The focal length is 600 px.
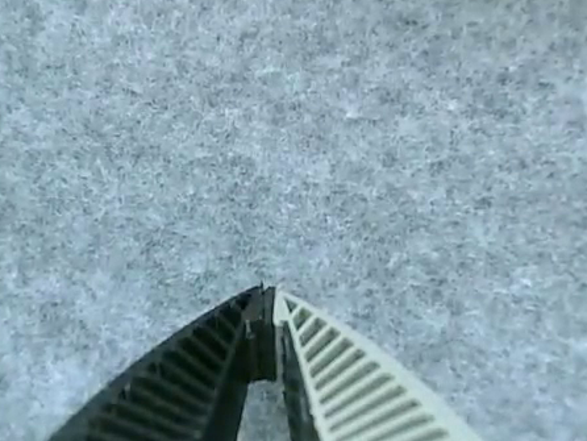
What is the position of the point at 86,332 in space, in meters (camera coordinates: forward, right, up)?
(0.130, -0.045, -0.024)

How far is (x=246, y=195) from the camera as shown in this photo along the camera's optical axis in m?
0.128

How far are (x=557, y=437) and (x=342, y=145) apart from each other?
0.075 meters

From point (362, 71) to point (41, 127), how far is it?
0.234ft

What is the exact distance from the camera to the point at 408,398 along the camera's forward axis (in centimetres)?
9.3

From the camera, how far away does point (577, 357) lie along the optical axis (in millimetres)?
124

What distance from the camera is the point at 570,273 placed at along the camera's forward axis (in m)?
0.124

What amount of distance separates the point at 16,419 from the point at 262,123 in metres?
0.084

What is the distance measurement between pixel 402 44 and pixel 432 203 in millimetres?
34

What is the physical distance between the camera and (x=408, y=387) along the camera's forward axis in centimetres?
9.5

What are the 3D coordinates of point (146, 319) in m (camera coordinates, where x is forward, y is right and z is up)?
(0.129, -0.032, -0.021)

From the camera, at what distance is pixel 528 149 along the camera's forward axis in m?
0.124

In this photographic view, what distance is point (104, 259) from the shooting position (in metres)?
0.130

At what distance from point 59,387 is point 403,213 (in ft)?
0.272

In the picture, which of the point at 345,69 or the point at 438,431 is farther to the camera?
the point at 345,69

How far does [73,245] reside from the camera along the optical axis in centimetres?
13.1

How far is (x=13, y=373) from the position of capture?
131 mm

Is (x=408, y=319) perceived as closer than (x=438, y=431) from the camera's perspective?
No

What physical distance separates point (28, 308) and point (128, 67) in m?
0.057

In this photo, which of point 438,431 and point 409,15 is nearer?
point 438,431

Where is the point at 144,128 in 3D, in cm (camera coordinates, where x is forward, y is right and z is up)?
(13.0, -3.3, 2.0)
